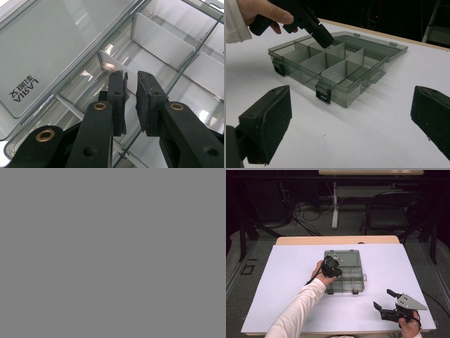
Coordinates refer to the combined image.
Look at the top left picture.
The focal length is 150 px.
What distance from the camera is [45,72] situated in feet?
0.52

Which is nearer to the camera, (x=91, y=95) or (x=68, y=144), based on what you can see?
(x=68, y=144)

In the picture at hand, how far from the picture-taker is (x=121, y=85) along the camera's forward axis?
0.09m

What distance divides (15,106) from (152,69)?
133 millimetres

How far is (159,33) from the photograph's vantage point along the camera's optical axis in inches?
5.19

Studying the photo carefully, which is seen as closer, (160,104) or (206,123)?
(160,104)

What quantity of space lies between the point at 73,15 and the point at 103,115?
15.5 centimetres

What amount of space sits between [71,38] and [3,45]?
7.4 cm

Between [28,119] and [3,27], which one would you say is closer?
[28,119]

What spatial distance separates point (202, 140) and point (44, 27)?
0.613ft

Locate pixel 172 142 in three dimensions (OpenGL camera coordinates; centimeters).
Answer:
(2.8, -2.7, -6.9)

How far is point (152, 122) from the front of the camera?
8.2 cm

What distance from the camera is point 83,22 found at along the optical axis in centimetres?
17.8

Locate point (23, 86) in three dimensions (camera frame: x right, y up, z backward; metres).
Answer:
(-0.080, -0.002, -0.141)

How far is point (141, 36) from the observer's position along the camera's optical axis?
15.2 centimetres

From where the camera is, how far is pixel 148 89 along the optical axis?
0.08 m

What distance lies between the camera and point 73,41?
6.72 inches
